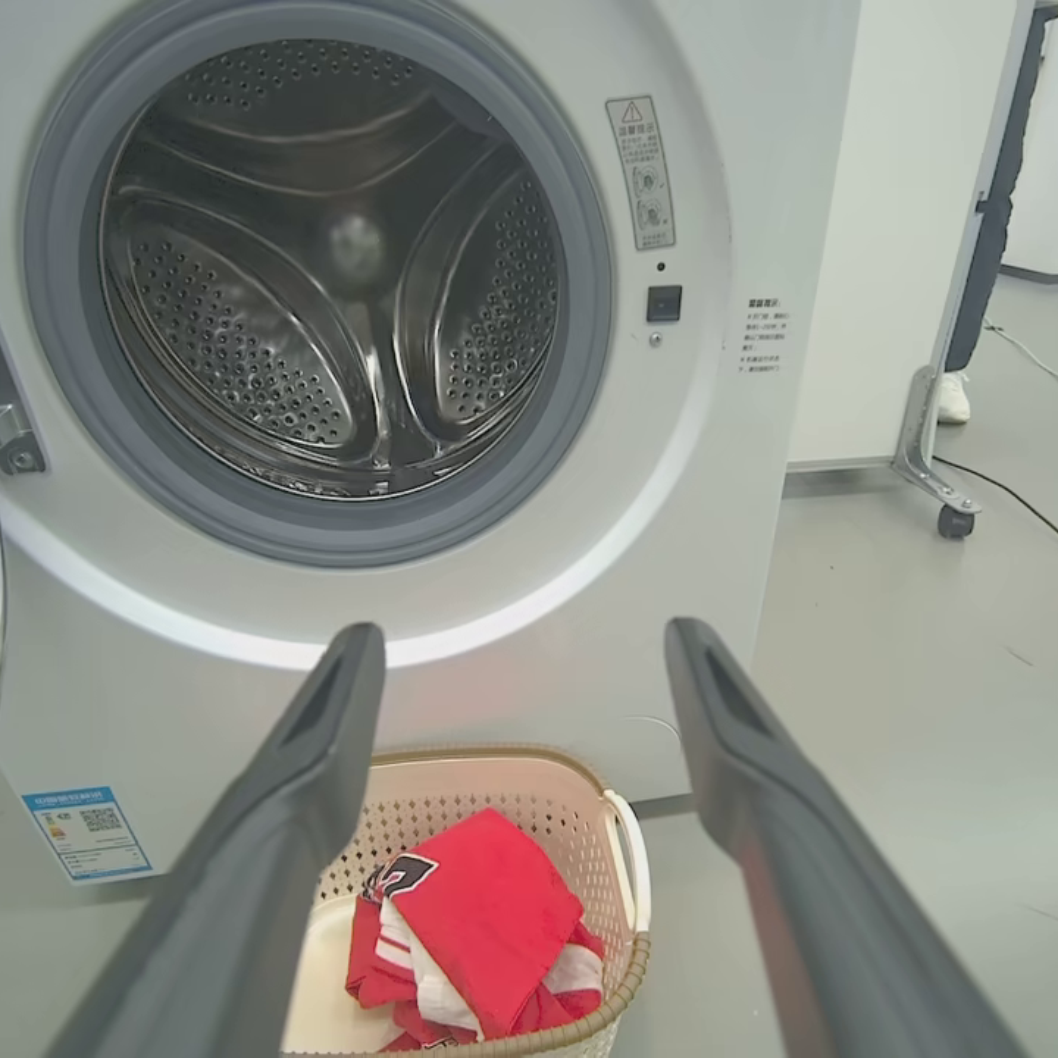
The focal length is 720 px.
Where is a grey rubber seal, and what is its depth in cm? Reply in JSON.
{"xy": [287, 526], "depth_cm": 48.6}
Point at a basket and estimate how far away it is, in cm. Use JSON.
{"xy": [431, 788], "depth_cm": 57.2}
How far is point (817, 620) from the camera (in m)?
1.070
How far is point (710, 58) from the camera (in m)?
0.367
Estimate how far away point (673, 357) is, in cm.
46.1
